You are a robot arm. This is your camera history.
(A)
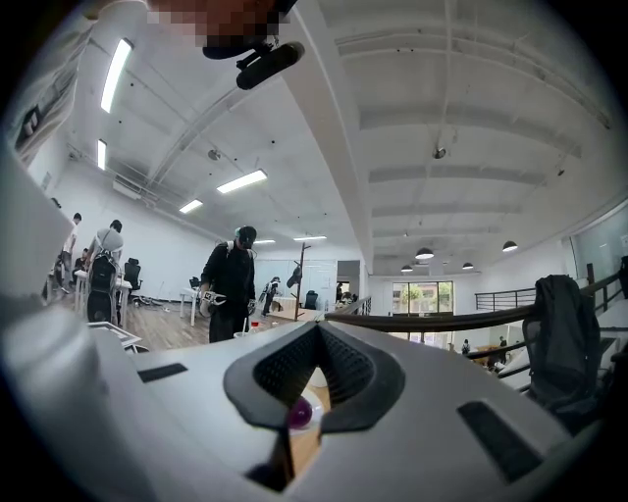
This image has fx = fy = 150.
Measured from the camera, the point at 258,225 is 5.75 m away.
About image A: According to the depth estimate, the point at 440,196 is 3.02 m from the camera.
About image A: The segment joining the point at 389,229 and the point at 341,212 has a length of 1.80 m.
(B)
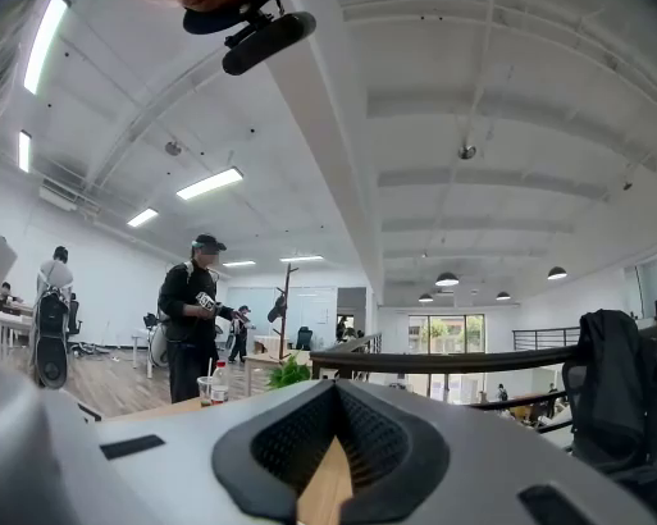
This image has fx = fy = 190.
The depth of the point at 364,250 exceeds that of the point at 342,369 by 1.68 m.
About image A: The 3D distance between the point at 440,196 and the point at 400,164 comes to 1.60 m.
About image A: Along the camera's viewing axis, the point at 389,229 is 4.80 m out.
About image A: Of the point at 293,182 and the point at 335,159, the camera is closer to the point at 335,159.
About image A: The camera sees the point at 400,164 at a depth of 2.47 m.
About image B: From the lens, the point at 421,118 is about 1.99 m away.
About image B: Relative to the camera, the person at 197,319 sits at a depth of 1.19 m.
